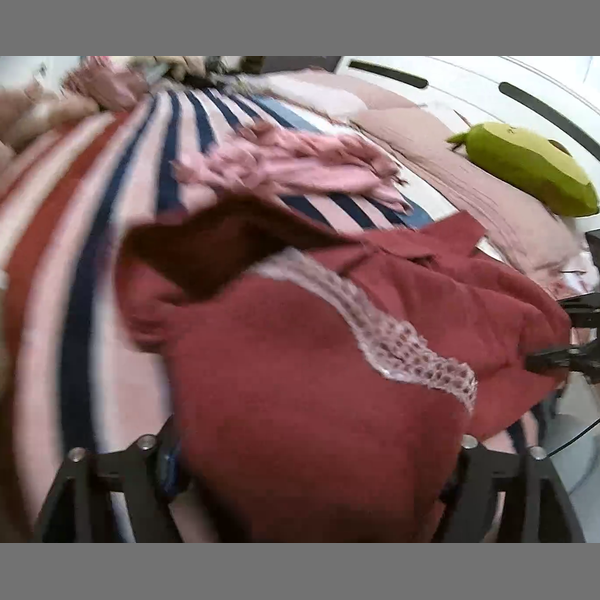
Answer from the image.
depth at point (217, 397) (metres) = 0.079
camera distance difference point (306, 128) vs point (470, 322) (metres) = 0.422
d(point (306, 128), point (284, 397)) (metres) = 0.676
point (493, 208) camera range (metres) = 0.370
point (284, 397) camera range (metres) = 0.078
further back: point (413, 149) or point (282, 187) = point (413, 149)
